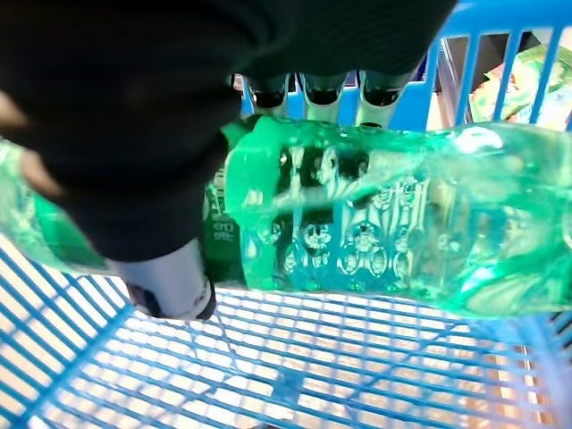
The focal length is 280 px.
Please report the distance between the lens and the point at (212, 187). Around 9.5 cm.
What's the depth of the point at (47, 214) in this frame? Estimated at 10.8 cm.
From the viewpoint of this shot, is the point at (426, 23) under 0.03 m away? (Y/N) N.
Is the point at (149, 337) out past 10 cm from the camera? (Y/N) Y.
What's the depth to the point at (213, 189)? Its depth is about 9.5 cm.
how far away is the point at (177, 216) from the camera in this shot 6.5 cm.
